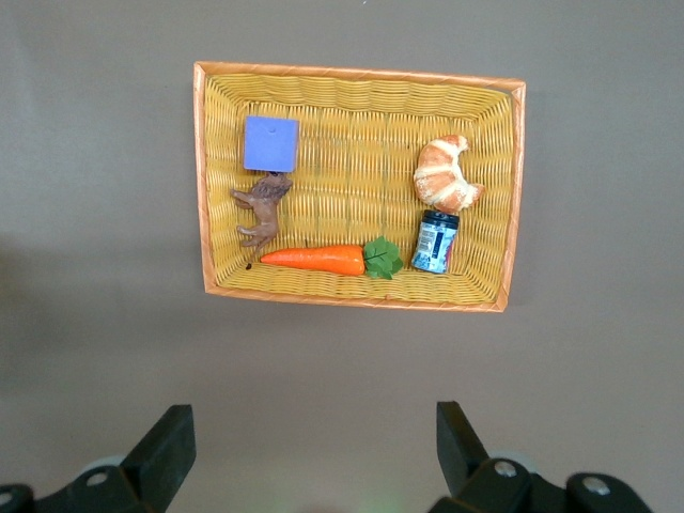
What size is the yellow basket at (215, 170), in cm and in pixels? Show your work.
Physical size ≈ 39.5 cm
Opposite edges: (198, 179), (520, 196)
Size in the image = √((520 − 198)² + (196 − 179)²) = 322 px
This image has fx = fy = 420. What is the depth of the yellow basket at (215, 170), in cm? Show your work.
Depth = focal length × physical size / size in the image = 420 × 39.5 / 322 = 51.5 cm
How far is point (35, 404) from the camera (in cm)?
62.9
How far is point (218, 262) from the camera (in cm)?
53.6
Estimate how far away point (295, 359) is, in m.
0.611
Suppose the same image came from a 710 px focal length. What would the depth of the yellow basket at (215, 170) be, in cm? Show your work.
Depth = focal length × physical size / size in the image = 710 × 39.5 / 322 = 87.1 cm
